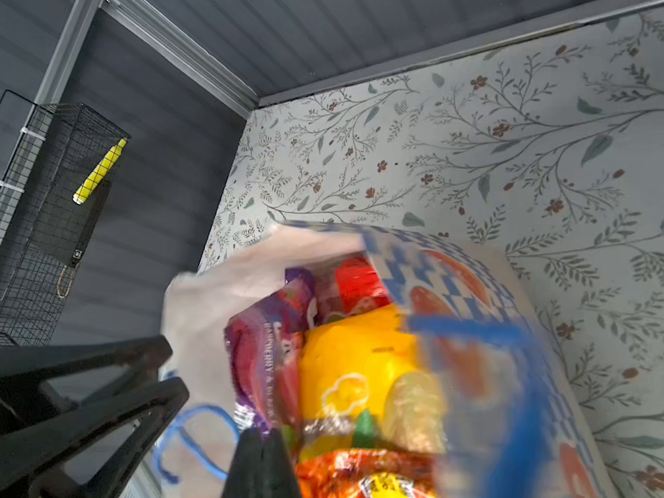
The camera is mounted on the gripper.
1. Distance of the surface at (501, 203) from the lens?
16.9 inches.
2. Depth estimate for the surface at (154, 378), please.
7.1 inches.
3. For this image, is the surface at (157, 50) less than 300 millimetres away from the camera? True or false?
False.
